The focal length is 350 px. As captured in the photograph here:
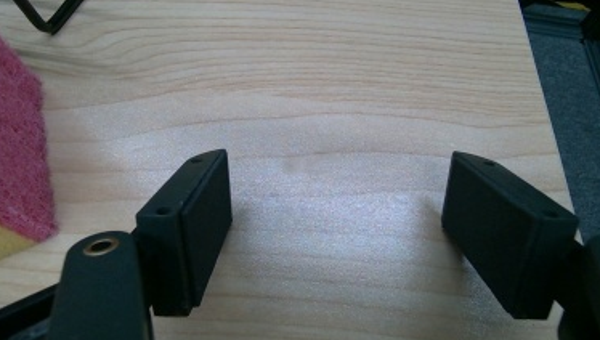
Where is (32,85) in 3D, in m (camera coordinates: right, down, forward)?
(-0.095, -0.030, 0.126)

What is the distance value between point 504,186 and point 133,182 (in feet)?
0.347

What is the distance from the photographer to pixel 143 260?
6.7cm

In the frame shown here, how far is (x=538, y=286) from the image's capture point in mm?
66

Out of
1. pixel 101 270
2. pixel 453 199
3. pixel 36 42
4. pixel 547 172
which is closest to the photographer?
pixel 101 270

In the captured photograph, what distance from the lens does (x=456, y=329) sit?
0.306 feet

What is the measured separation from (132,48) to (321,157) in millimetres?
90

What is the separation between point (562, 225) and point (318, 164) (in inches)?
2.74

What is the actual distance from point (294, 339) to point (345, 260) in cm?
2.5

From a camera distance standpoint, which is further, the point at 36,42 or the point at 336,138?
the point at 36,42

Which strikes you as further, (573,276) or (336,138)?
(336,138)

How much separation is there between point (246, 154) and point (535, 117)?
0.105m

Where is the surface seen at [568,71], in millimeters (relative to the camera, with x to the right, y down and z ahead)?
(761, -279, 953)

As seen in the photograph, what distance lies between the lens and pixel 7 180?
0.303ft

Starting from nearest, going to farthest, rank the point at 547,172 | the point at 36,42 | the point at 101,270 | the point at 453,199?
the point at 101,270 → the point at 453,199 → the point at 547,172 → the point at 36,42

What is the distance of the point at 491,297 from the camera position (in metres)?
0.097

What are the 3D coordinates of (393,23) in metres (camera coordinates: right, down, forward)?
(0.040, -0.063, 0.146)

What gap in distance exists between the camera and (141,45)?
14.1 centimetres

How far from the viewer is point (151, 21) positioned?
0.485ft

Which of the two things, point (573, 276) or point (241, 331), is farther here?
point (241, 331)

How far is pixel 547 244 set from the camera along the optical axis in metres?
0.063

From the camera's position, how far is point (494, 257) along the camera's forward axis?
2.88 inches

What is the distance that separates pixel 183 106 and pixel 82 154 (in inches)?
1.45
